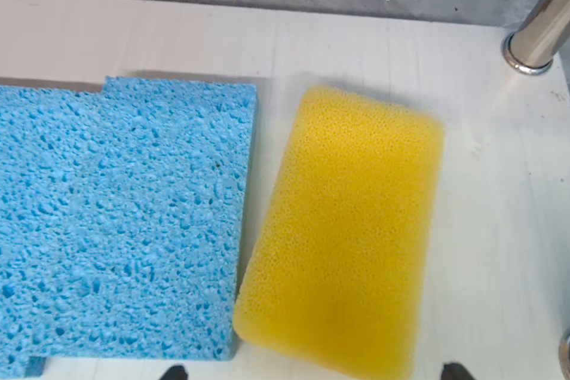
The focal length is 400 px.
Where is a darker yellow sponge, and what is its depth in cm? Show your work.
Location: (344, 236)
Edge pixels: (317, 364), (388, 103)
Span in pixels = sqrt((388 - 317)^2 + (364 - 103)^2) = 270 px
Real span: about 11.1 cm
Depth = focal length * real span / span in pixels = 400 * 11.1 / 270 = 16.4 cm
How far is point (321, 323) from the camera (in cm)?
15.6
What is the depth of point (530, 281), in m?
0.188
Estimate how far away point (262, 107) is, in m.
0.220
